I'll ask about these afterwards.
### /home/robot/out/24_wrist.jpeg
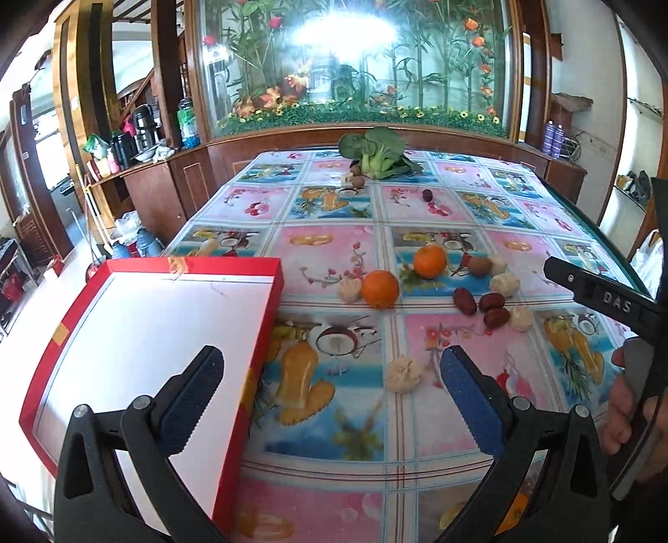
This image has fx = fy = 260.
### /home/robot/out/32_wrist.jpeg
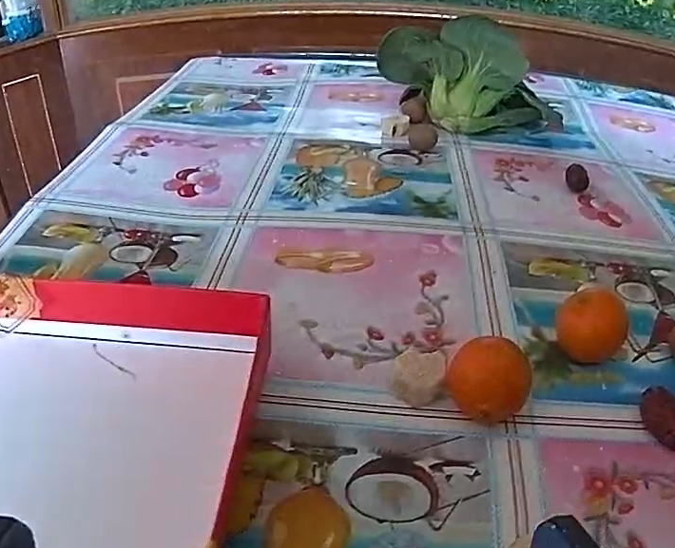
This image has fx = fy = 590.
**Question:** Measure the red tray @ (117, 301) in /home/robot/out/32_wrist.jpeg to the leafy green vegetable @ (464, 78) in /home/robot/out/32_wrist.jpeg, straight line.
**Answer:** 33.8 centimeters.

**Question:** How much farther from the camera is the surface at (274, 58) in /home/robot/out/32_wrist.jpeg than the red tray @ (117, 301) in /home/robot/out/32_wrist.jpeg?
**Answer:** 43.0 centimeters.

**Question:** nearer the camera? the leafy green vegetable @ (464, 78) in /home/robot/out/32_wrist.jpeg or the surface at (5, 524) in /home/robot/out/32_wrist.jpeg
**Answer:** The surface at (5, 524) in /home/robot/out/32_wrist.jpeg.

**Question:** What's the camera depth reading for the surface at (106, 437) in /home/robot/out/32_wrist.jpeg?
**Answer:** 19.1 centimeters.

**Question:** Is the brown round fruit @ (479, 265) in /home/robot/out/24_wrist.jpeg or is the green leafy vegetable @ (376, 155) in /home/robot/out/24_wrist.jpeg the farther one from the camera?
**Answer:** The green leafy vegetable.

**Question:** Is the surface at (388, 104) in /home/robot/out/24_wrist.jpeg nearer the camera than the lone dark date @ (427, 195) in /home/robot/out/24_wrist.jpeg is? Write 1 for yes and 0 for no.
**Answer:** 0

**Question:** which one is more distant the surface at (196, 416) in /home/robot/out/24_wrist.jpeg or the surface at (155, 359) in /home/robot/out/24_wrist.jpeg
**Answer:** The surface at (155, 359) in /home/robot/out/24_wrist.jpeg.

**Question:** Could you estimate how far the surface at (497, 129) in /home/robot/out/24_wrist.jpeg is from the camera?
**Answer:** 103.4 centimeters.

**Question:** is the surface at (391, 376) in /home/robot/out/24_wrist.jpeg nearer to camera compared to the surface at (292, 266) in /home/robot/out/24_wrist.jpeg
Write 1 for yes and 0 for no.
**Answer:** 1

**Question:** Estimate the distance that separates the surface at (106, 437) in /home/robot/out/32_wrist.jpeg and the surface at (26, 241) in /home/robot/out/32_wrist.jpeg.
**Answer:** 17.6 centimeters.

